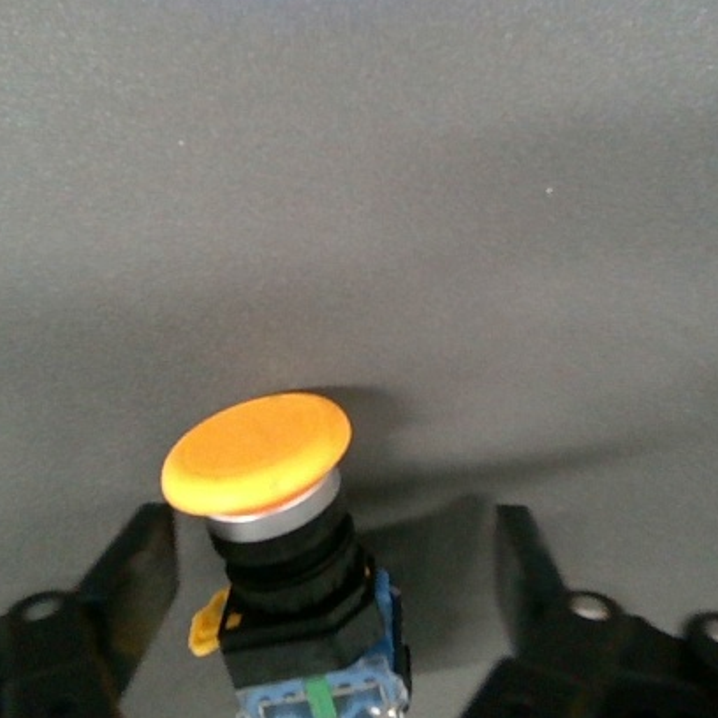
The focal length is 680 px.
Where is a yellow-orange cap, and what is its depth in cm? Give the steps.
Position in the image: (261, 451)
Edges: (164, 490), (346, 420)
Apparent span = sqrt((346 - 164)**2 + (490 - 420)**2) = 195 px
Real span ~ 4.0 cm
Depth = focal length * real span / apparent span = 680 * 4.0 / 195 = 13.9 cm
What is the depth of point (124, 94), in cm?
14.0
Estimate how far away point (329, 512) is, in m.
0.14
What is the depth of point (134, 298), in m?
0.15
